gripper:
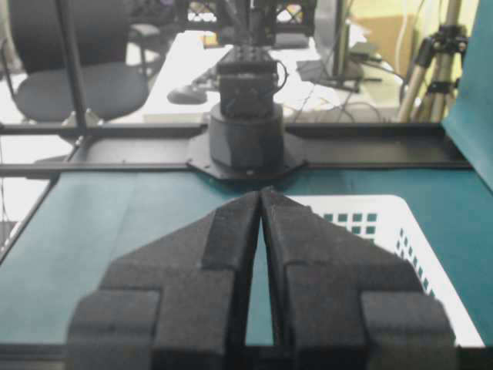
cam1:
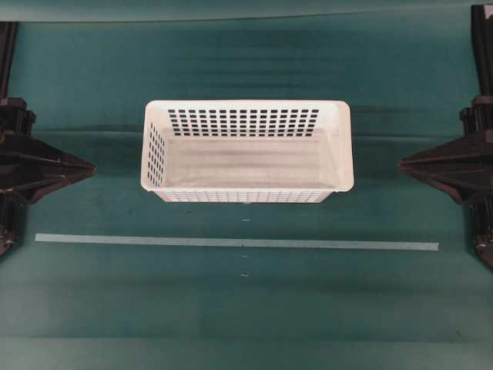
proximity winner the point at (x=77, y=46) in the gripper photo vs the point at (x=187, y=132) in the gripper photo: The point at (x=187, y=132) in the gripper photo
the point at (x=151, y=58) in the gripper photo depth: 111.5in
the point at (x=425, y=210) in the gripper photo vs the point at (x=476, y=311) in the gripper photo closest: The point at (x=476, y=311) in the gripper photo
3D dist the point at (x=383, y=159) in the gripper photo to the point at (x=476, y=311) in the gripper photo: 14.0in
